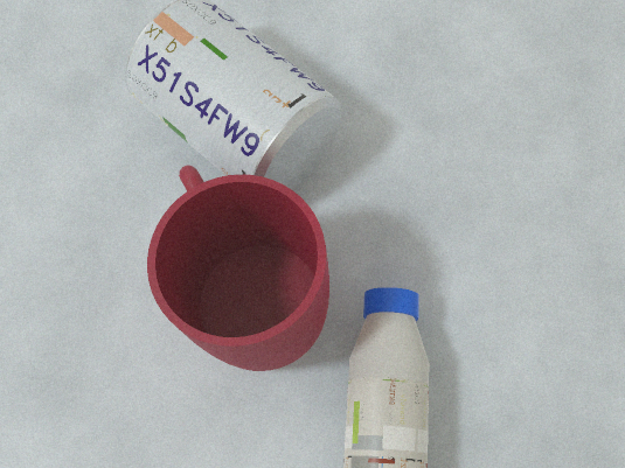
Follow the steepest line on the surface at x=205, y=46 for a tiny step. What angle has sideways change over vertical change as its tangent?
86 degrees.
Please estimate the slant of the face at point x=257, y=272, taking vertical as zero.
90 degrees.
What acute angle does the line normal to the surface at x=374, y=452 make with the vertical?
16 degrees.
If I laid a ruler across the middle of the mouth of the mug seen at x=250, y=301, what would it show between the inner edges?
8 cm.
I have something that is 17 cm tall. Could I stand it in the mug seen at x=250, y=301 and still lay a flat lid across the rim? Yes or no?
No.
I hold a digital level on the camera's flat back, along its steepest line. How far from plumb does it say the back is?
70 degrees.
